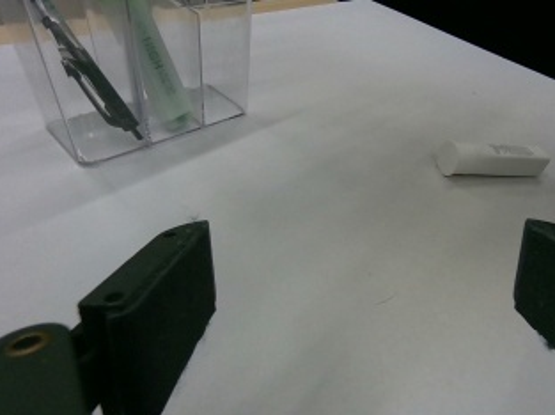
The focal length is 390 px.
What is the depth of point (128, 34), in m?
0.205
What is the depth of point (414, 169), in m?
0.297
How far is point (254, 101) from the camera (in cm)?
32.7
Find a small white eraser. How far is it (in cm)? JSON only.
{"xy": [463, 158], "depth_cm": 28.3}
